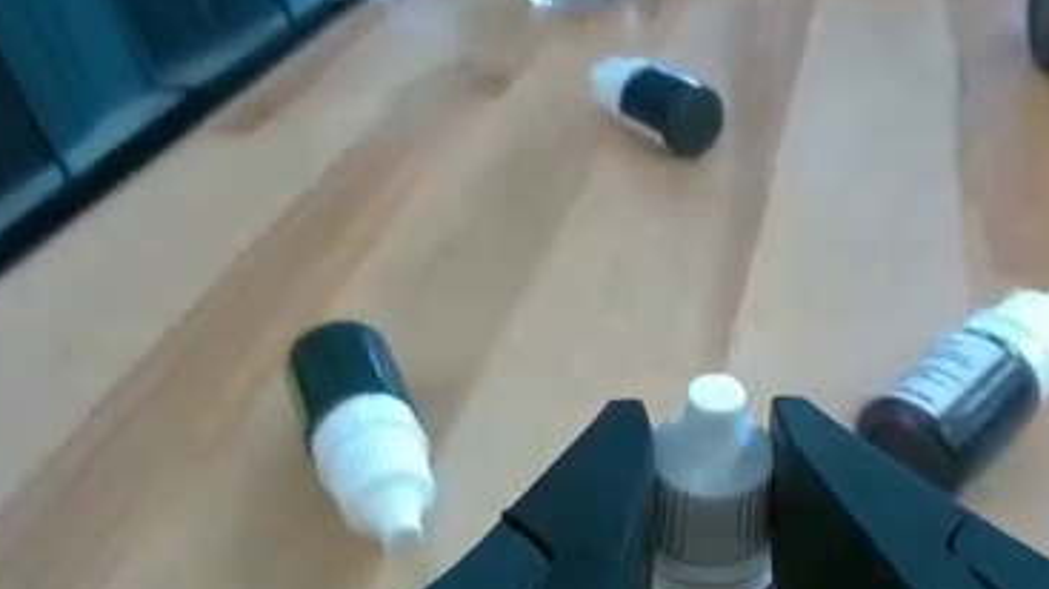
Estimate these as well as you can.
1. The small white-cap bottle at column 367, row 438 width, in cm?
1.6 centimeters.
